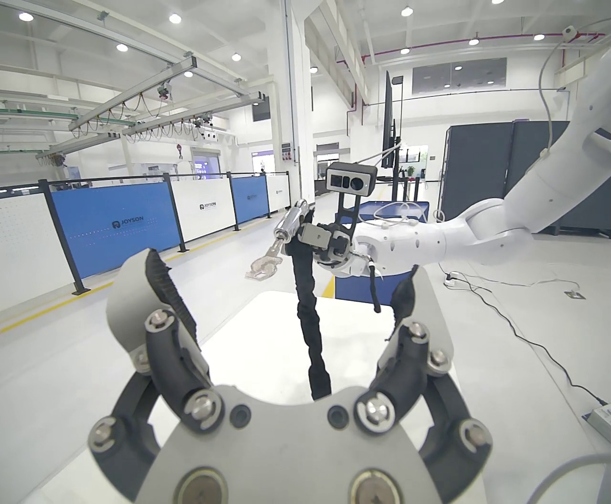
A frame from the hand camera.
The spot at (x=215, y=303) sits 201.2 cm from the camera.
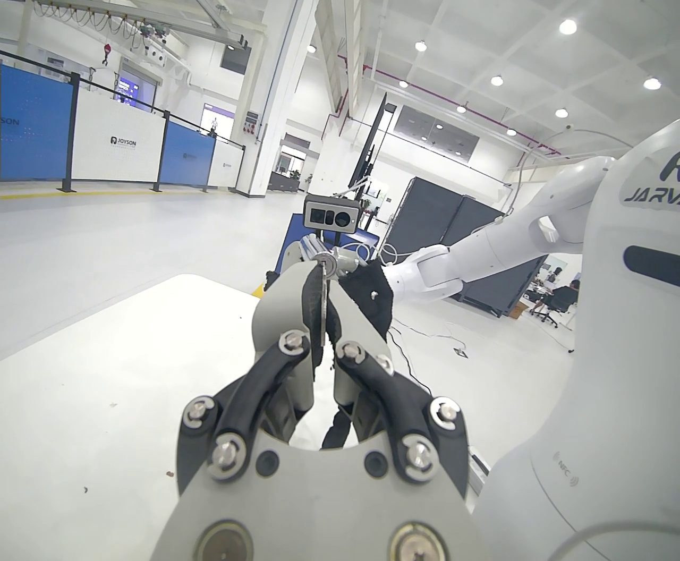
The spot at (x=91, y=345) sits 41.4 cm from the camera.
